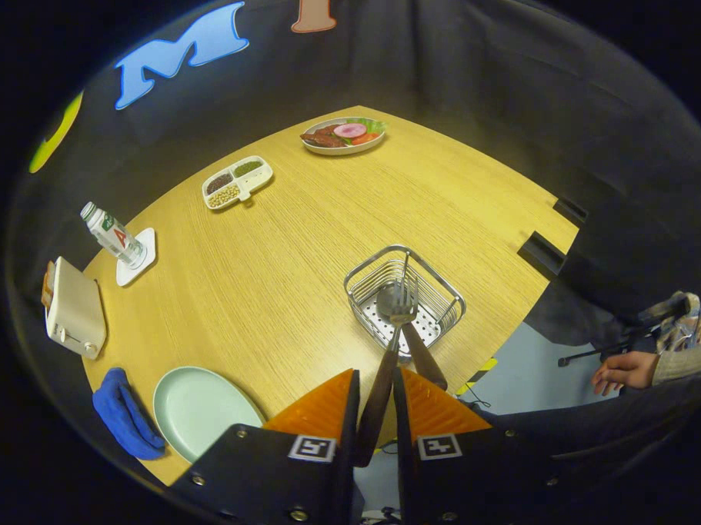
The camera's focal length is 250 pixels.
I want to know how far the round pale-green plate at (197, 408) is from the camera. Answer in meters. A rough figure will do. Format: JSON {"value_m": 0.22}
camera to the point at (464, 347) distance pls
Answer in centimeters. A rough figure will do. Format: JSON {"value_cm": 24}
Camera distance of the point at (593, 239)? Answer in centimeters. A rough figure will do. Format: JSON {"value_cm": 62}
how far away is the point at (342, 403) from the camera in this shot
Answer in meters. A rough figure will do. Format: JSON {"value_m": 0.10}
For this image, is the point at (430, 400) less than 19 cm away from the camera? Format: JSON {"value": true}
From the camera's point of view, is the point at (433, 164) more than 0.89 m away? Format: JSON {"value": false}
